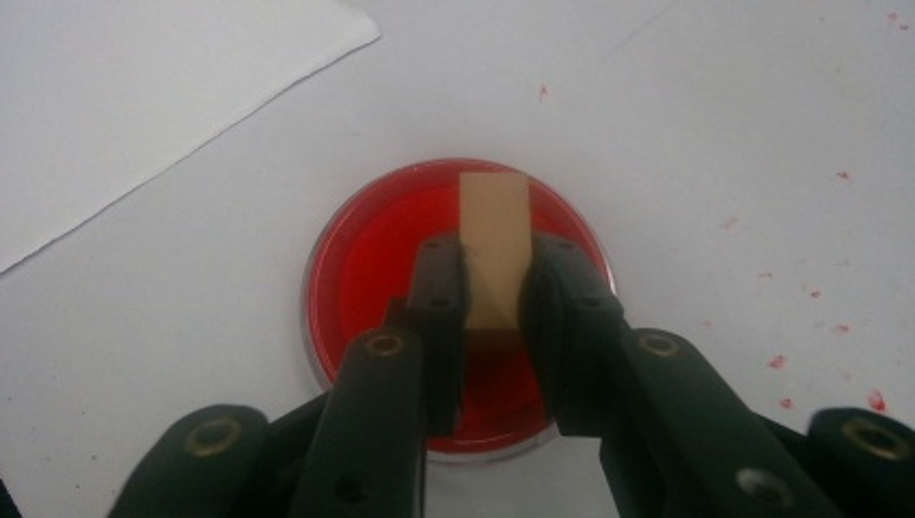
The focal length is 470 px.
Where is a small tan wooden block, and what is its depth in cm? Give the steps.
Pixel: (493, 191)
Opposite edges: (495, 173), (495, 329)
Apparent size = 329 - 173 = 156 px
Real size ≈ 3.2 cm
Depth = focal length * real size / apparent size = 470 * 3.2 / 156 = 9.6 cm
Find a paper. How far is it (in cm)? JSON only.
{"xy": [134, 76], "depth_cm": 15.4}
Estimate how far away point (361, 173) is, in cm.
14.4
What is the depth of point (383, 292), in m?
0.120
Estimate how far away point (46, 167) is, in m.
0.141
